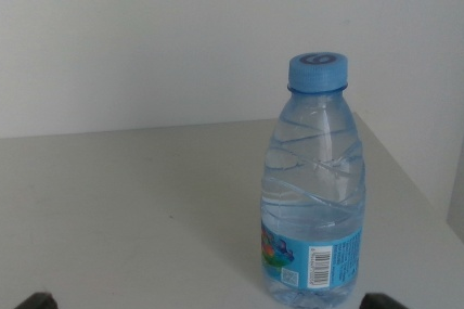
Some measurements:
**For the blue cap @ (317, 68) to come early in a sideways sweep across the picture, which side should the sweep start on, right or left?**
Right.

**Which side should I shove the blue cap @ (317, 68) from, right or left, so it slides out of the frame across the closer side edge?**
Left.

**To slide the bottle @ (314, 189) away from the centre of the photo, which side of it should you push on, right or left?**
Left.

